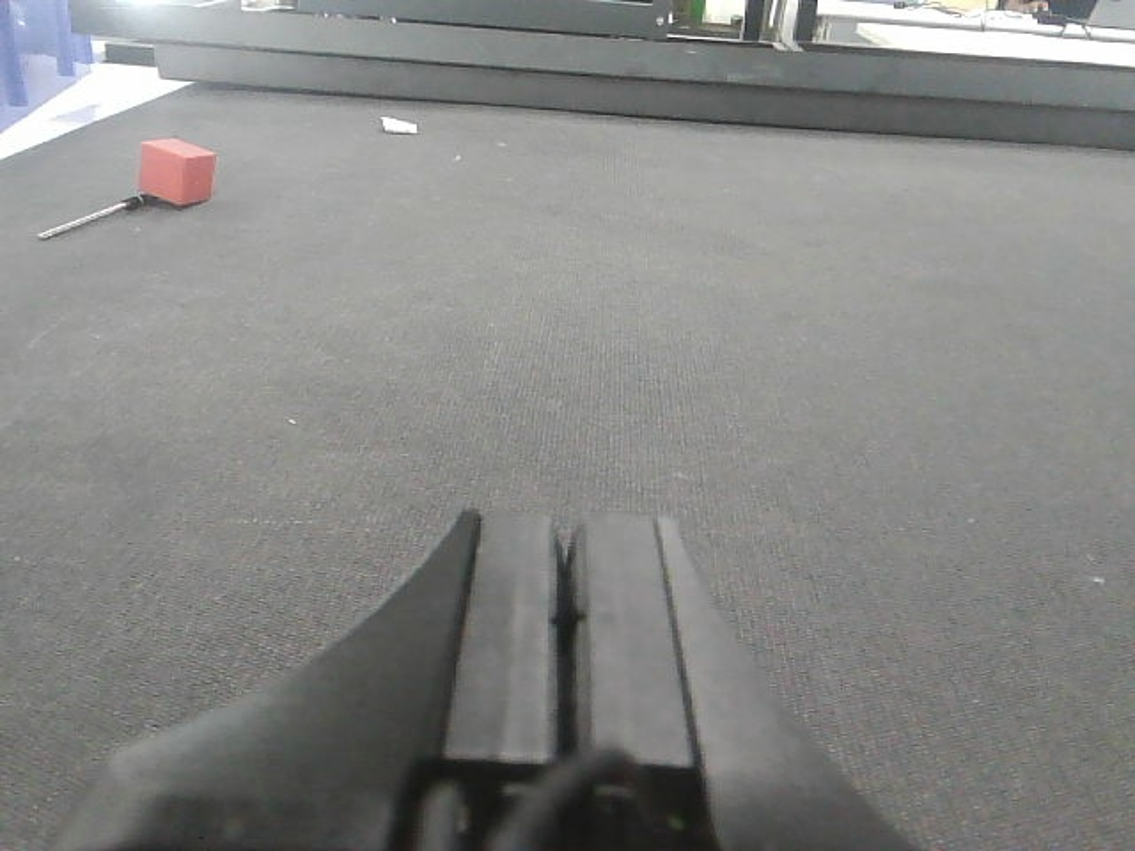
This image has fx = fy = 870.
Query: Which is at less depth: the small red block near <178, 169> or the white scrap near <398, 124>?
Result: The small red block
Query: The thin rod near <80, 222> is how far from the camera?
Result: 553 mm
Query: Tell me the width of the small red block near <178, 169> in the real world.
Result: 48 mm
